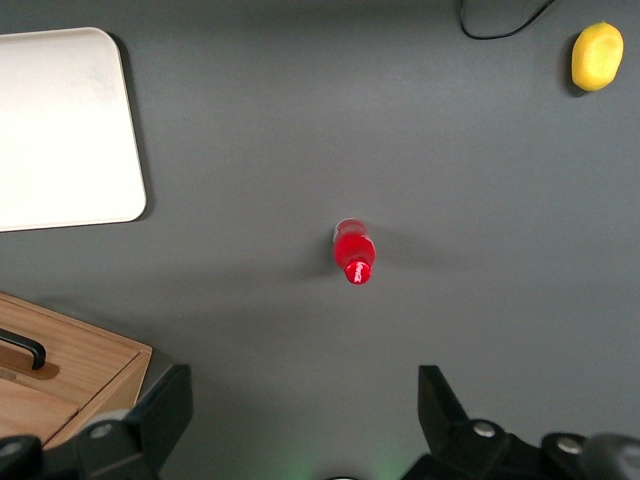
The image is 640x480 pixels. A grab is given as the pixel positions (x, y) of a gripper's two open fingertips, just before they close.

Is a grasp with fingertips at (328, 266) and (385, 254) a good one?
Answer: Yes

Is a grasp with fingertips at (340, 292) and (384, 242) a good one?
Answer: Yes

